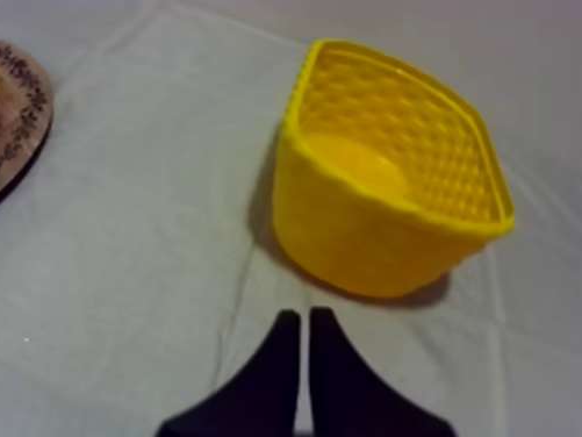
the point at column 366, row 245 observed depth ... 0.291 m
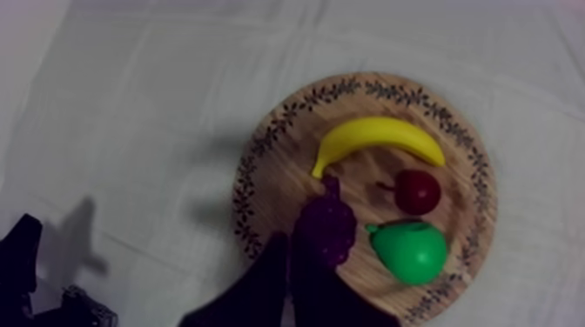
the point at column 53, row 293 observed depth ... 0.404 m
